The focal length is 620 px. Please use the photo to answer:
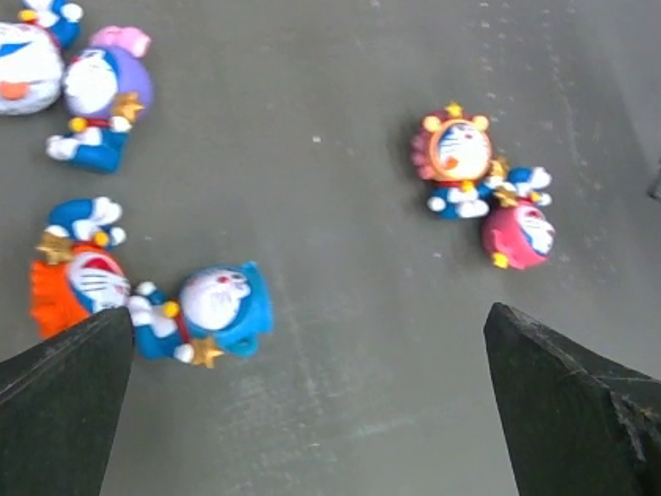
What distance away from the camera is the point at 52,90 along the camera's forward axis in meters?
0.193

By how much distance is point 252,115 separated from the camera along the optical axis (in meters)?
0.247

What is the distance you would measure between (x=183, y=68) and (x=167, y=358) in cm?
11.1

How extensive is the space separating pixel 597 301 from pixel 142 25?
24.6 centimetres

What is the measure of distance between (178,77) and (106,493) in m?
0.152

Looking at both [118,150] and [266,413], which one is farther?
[266,413]

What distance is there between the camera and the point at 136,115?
0.208 metres

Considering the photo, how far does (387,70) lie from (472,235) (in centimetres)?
8.5

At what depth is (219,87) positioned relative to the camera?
24.3 centimetres

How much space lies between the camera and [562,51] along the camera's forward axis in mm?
335

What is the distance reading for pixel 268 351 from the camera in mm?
231

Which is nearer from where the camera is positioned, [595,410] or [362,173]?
[595,410]

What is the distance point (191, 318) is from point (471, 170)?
5.25 inches

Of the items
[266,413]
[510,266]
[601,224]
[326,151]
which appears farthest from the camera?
[601,224]

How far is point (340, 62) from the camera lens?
27.1 centimetres

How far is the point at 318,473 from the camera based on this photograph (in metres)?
0.230

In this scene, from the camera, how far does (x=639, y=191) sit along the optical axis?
341 millimetres

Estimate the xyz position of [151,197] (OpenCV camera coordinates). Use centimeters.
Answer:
(-6.5, -1.8, 22.2)

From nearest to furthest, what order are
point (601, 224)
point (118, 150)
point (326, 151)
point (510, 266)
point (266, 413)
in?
1. point (118, 150)
2. point (266, 413)
3. point (326, 151)
4. point (510, 266)
5. point (601, 224)

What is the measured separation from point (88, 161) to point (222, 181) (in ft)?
0.174

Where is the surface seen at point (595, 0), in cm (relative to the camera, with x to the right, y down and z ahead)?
(15.2, -14.2, 35.7)

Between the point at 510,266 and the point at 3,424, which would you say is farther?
the point at 510,266

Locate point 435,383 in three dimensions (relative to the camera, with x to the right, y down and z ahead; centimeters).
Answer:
(4.4, 5.7, 26.0)
